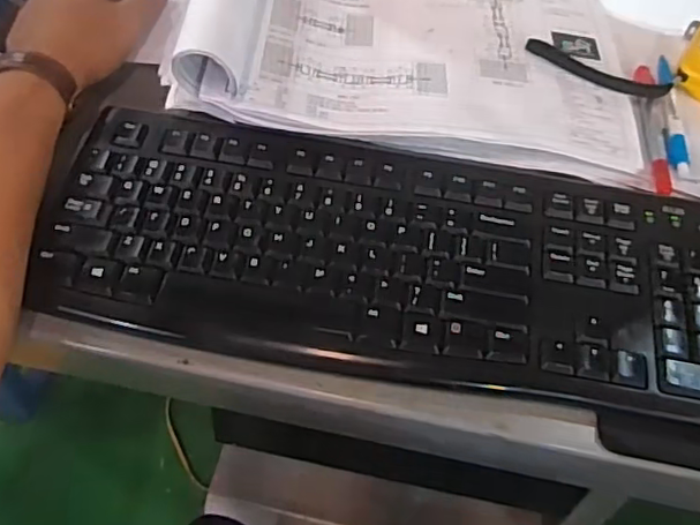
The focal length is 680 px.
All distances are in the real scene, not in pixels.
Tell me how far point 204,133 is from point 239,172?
0.043 m

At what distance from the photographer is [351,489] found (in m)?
1.248

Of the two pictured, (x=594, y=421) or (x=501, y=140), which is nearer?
(x=594, y=421)

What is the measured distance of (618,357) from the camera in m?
0.371

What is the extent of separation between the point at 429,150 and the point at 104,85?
240 millimetres

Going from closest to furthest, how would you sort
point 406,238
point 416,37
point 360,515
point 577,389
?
point 577,389 → point 406,238 → point 416,37 → point 360,515

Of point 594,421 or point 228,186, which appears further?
point 228,186

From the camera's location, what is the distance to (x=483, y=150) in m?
0.441

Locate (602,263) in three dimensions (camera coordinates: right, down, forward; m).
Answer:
(0.150, 0.000, 0.402)

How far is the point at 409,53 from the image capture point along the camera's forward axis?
480mm

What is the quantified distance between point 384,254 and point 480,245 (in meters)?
0.058

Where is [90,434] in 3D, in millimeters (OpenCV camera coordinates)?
(-505, 333, 1343)

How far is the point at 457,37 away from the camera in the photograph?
0.492 meters

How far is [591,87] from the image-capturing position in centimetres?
47.9

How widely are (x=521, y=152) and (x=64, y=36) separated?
0.319 m

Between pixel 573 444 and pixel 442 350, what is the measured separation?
86 mm

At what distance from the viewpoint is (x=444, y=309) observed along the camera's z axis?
382 millimetres

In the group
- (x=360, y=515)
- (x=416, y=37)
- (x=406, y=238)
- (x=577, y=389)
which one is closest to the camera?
(x=577, y=389)

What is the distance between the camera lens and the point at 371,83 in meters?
0.456

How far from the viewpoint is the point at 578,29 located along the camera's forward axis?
514 millimetres

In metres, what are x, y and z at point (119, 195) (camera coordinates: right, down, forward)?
(-0.141, -0.041, 0.413)

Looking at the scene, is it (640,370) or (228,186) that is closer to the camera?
(640,370)

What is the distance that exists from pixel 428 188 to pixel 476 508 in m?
0.967
